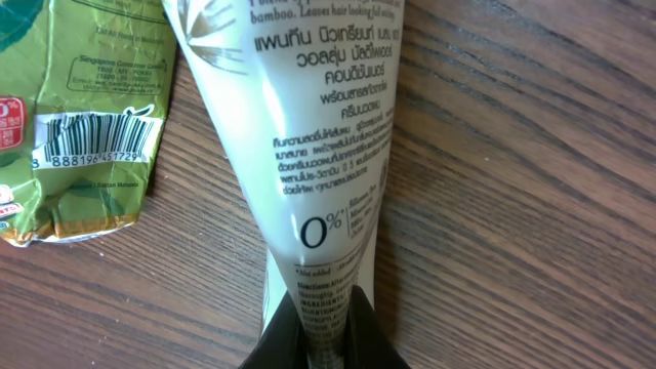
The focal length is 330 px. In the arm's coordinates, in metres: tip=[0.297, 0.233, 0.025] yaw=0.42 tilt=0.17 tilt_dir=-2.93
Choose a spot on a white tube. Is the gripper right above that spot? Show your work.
White tube: at (292, 59)
Spot straight below the gripper: (324, 305)
Error right in the picture ≈ -0.003 m
Error up in the picture ≈ 0.066 m
Picture right, in the arm's axes = (cos(yaw), sin(yaw)) = (cos(0.42), sin(0.42)) = (0.913, 0.408)
Picture up, in the arm's axes = (-sin(yaw), cos(yaw)) = (-0.408, 0.913)
Move = error right × picture right + error up × picture up = -0.003 × (0.913, 0.408) + 0.066 × (-0.408, 0.913) = (-0.030, 0.059) m
New position = tip + move = (0.297, 0.233) + (-0.030, 0.059) = (0.267, 0.292) m
Length of the move = √((-0.030)² + 0.059²) = 0.066 m
Lined up (within 0.02 m)? 0.066 ≥ 0.02, so no
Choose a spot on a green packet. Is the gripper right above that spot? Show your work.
Green packet: at (87, 49)
Spot straight below the gripper: (324, 305)
Error right in the picture ≈ -0.063 m
Error up in the picture ≈ 0.068 m
Picture right, in the arm's axes = (cos(yaw), sin(yaw)) = (cos(0.42), sin(0.42)) = (0.913, 0.408)
Picture up, in the arm's axes = (-sin(yaw), cos(yaw)) = (-0.408, 0.913)
Move = error right × picture right + error up × picture up = -0.063 × (0.913, 0.408) + 0.068 × (-0.408, 0.913) = (-0.085, 0.036) m
New position = tip + move = (0.297, 0.233) + (-0.085, 0.036) = (0.212, 0.269) m
Length of the move = √((-0.085)² + 0.036²) = 0.092 m
Lined up (within 0.02 m)? 0.092 ≥ 0.02, so no
